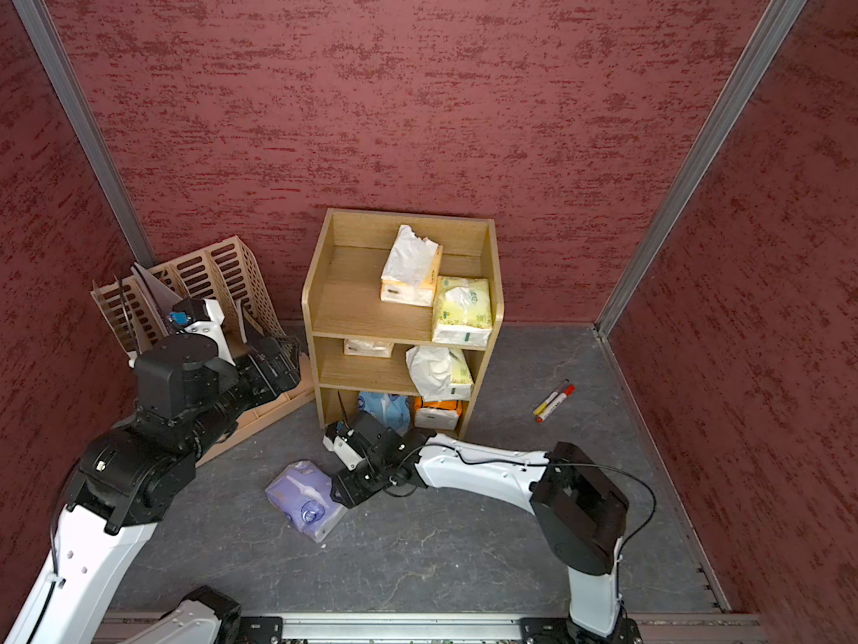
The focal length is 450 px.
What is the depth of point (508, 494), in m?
0.54
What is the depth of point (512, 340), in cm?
121.8
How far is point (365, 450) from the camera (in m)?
0.70
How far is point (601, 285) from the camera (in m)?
1.17
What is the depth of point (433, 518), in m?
0.90
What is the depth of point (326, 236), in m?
0.82
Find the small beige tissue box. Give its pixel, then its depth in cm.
(371, 348), 90.7 cm
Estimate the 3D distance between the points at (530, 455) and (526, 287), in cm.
74.8
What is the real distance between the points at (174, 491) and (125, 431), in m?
0.08
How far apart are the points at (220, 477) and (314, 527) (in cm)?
25.2
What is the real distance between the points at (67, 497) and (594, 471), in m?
0.54
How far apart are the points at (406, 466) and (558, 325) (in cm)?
81.9
